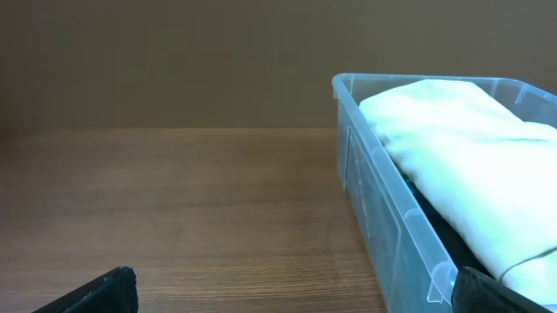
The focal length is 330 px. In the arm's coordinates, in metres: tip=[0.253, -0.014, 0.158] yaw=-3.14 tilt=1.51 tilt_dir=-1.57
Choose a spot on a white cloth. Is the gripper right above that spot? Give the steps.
White cloth: pixel (520, 183)
Where the gripper would land: below the image
Gap right in the image ≈ 0.164 m
Gap up in the image ≈ 0.135 m
Image right, in the arm's axes = (cos(yaw), sin(yaw)) = (cos(-3.14), sin(-3.14)) = (-1.000, -0.002)
Image up, in the arm's axes = (-sin(yaw), cos(yaw)) = (0.002, -1.000)
Move = gap right · image right + gap up · image up = 0.164 · (-1.000, -0.002) + 0.135 · (0.002, -1.000) = (-0.164, -0.135) m
Goal = tip + move = (0.253, -0.014) + (-0.164, -0.135) = (0.089, -0.149) m
Distance to move = √((-0.164)² + (-0.135)²) = 0.212 m
Lined up (within 0.02 m)? 0.212 ≥ 0.02, so no
